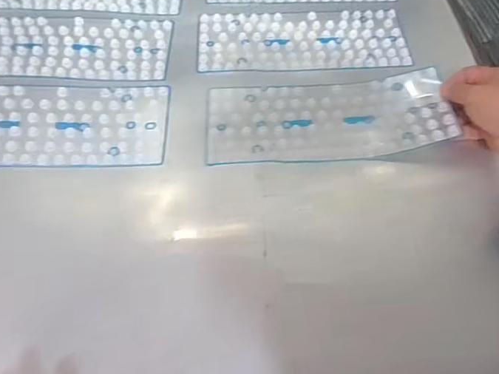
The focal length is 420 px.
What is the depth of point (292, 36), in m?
0.564
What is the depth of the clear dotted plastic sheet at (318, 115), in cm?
48.5
